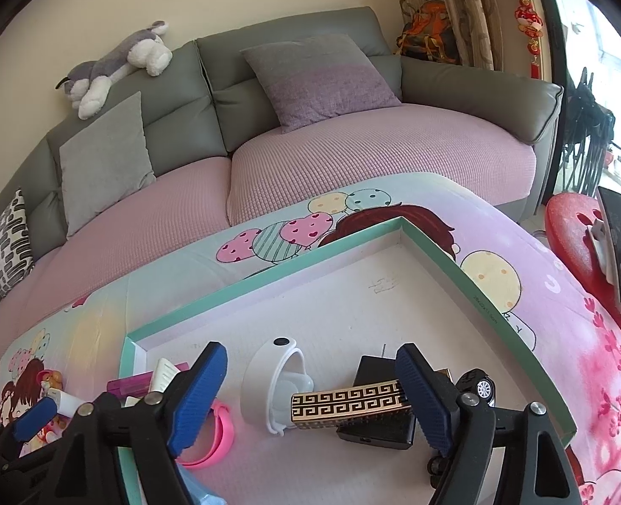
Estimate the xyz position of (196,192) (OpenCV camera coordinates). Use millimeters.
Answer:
(-256, -139, 540)

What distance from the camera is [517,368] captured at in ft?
0.397

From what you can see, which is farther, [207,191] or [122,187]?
[122,187]

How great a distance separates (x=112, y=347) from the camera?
229 mm

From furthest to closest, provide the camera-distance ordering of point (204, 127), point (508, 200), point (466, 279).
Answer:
point (204, 127), point (508, 200), point (466, 279)

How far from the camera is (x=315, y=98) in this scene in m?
0.672

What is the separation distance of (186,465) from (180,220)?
0.417 metres

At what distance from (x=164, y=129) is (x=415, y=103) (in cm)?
91.4

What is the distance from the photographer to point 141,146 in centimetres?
66.9

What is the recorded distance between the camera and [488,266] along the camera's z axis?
0.642 ft

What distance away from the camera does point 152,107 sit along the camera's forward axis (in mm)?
719

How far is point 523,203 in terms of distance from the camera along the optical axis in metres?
0.564

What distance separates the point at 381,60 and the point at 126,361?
3.952 ft

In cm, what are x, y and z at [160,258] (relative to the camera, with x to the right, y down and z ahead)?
(-22.5, 0.5, 34.6)

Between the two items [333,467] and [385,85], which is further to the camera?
[385,85]

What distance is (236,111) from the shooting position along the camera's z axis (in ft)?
2.542

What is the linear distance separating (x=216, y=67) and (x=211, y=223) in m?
0.746
